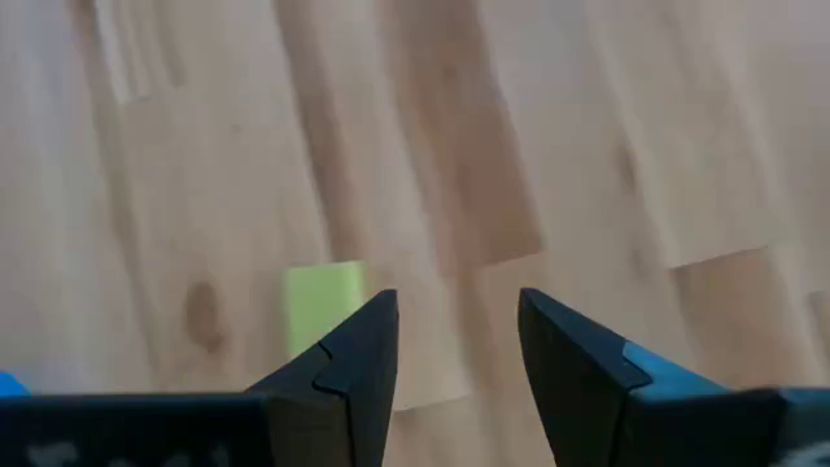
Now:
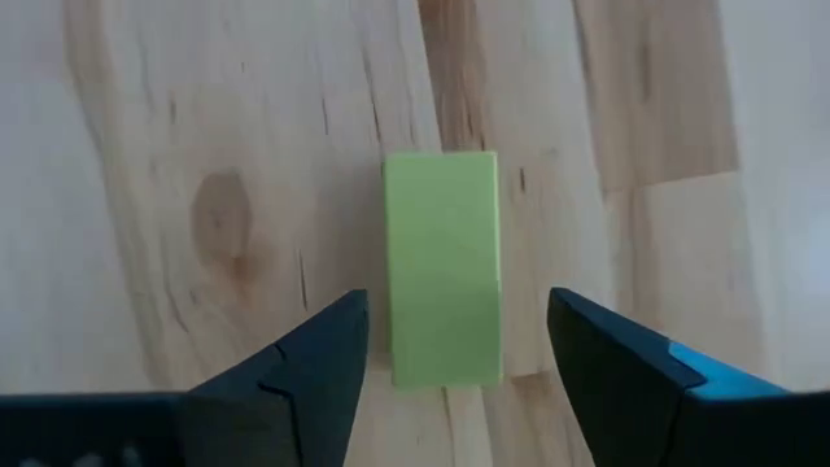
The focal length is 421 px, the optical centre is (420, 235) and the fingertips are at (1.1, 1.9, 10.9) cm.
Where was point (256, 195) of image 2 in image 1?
[221, 298]
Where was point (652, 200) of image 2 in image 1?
[479, 280]
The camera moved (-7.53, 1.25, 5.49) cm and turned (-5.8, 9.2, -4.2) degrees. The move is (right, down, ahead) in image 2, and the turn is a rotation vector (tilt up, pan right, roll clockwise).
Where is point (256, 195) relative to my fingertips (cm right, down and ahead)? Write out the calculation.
Match in image 1: (221, 298)
Lens distortion: small
Corrected for the turn = (221, 298) rotated by (5.8, -9.2, 4.2) degrees = (130, 240)
Parallax in x = 130 - 256 = -126 px
Pixels from centre = 130 - 420 = -290 px
Depth = (focal length * move right - pixels from centre * move ahead) / parallax = (421 * (-7.53) - (-290) * 5.49) / (-126) = (-3170.13 - (-1592.1)) / (-126) = -1578.03 / (-126) = 12.5 cm
Right of the camera = (x - centre x) * depth / focal length = (256 - 420) * 12.5 / 421 = -4.9 cm
Down from the camera = (y - centre y) * depth / focal length = (195 - 235) * 12.5 / 421 = -1.2 cm
From the fingertips = (right, down, depth) - fingertips = (-4.9, -1.2, 12.5) - (1.1, 1.9, 10.9) = (-6.0, -3.1, 1.6) cm
If I closed now, would that point be between the fingertips? no
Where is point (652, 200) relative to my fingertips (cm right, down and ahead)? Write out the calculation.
Match in image 1: (479, 280)
Lens distortion: small
Corrected for the turn = (479, 280) rotated by (5.8, -9.2, 4.2) degrees = (409, 239)
Parallax in x = 409 - 652 = -243 px
Pixels from centre = 409 - 420 = -11 px
Depth = (focal length * move right - pixels from centre * move ahead) / parallax = (421 * (-7.53) - (-11) * 5.49) / (-243) = (-3170.13 - (-60.39)) / (-243) = -3109.74 / (-243) = 12.8 cm
Right of the camera = (x - centre x) * depth / focal length = (652 - 420) * 12.8 / 421 = 7.1 cm
Down from the camera = (y - centre y) * depth / focal length = (200 - 235) * 12.8 / 421 = -1.1 cm
From the fingertips = (right, down, depth) - fingertips = (7.1, -1.1, 12.8) - (1.1, 1.9, 10.9) = (6.0, -3.0, 1.9) cm
If I closed now, would that point be between the fingertips? no
